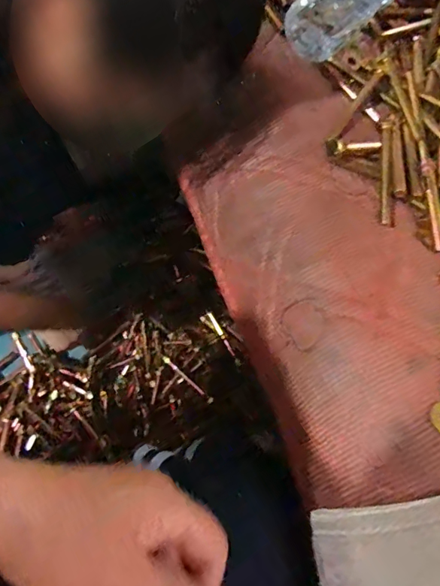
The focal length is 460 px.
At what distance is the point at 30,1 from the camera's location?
0.28 meters

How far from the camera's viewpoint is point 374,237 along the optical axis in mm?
379

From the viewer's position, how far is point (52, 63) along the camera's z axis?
321 millimetres

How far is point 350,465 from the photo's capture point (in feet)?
1.10

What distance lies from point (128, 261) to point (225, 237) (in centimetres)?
40.7

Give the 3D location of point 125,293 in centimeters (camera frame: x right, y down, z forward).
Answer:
(-17.2, -0.2, 83.2)

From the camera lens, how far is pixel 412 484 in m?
0.31

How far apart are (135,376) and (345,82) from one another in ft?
1.77

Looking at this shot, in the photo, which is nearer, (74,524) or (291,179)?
(74,524)

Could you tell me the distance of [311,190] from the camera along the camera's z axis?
15.44 inches

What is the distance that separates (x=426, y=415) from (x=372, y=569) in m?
0.10

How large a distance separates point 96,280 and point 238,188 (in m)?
0.45

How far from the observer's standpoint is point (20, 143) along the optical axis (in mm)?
397

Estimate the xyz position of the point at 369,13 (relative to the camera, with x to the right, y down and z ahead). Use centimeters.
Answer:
(15.6, -29.3, 45.6)

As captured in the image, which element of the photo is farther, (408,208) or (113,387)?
(113,387)

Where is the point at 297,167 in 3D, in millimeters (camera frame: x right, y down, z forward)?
(69, -113, 402)

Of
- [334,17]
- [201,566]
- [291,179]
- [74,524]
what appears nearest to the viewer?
[74,524]

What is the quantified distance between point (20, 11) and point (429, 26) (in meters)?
0.44

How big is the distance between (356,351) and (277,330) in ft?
0.22

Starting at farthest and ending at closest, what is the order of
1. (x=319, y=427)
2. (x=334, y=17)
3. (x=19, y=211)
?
(x=19, y=211) → (x=334, y=17) → (x=319, y=427)

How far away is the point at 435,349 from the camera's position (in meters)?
0.35

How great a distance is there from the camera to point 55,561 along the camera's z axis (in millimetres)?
208

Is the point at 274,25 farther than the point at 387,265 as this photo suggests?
Yes
